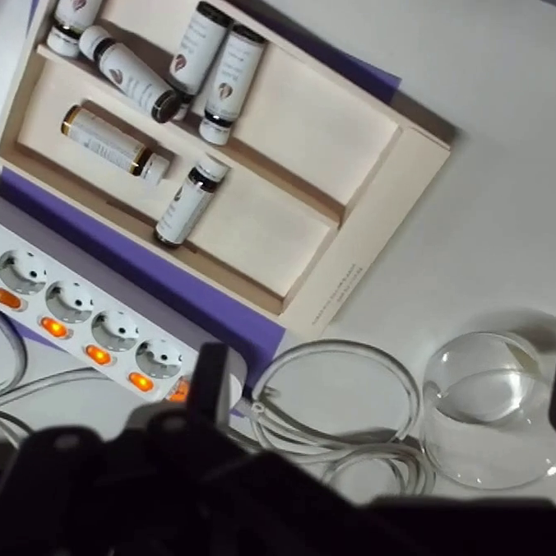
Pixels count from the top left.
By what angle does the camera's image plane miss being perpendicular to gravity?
approx. 24 deg
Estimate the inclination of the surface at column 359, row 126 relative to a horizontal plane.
approx. 2 deg
